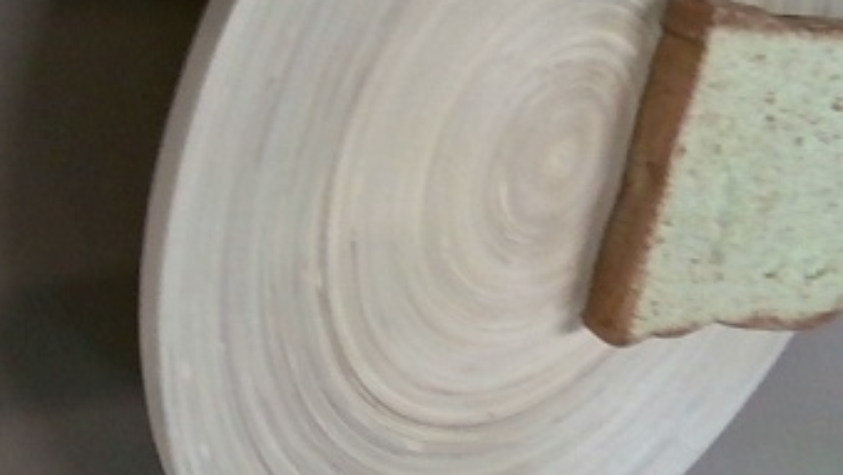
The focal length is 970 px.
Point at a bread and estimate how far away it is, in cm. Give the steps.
Pixel: (801, 155)
Edges: (753, 327), (837, 20)
Size in the image = sqrt((837 - 753)**2 + (327 - 20)**2) = 318 px
Physical size ~ 11.0 cm
Distance from the camera = focal length * physical size / size in the image = 970 * 11.0 / 318 = 33.6 cm
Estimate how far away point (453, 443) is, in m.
0.31
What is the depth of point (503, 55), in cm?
26.4
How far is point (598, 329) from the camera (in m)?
0.33
